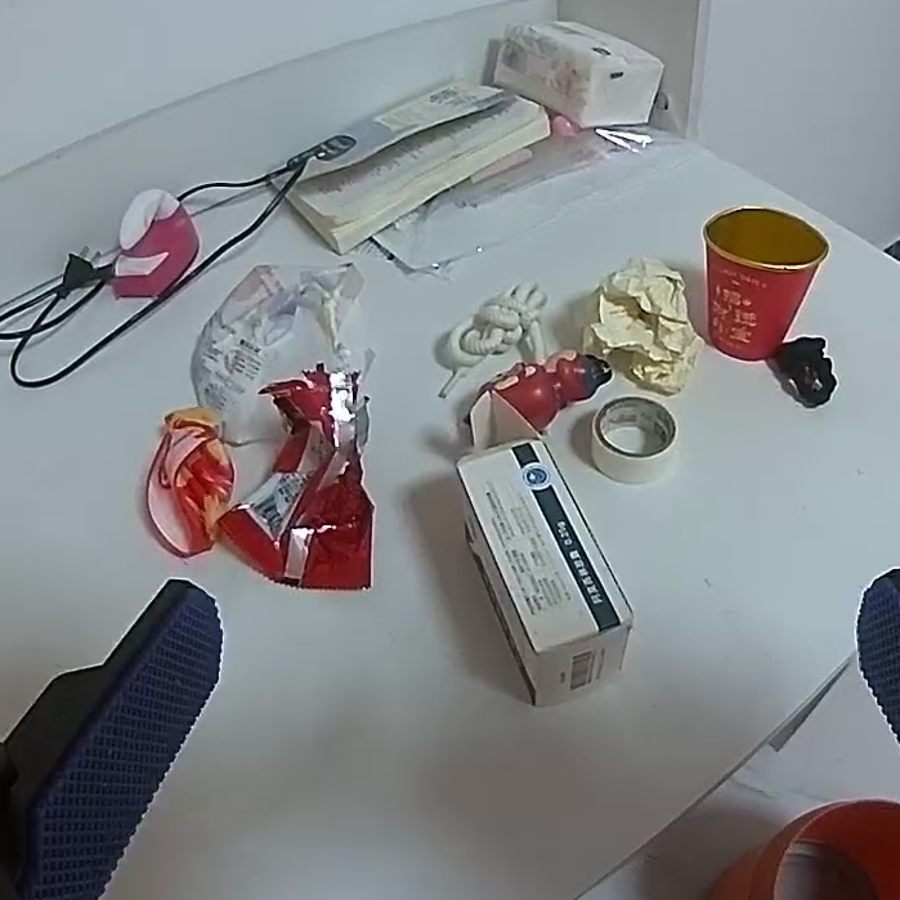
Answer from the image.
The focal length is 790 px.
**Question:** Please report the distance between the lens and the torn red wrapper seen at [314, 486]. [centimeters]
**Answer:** 37.5 centimeters

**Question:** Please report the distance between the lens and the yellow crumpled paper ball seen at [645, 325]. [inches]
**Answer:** 18.0 inches

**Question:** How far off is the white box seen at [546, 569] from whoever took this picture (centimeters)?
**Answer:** 31.4 centimeters

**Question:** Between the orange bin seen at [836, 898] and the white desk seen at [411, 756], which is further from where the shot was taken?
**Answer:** the orange bin

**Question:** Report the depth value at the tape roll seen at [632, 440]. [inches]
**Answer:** 17.4 inches

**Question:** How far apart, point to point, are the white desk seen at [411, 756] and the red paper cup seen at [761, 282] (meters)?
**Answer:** 0.313 meters

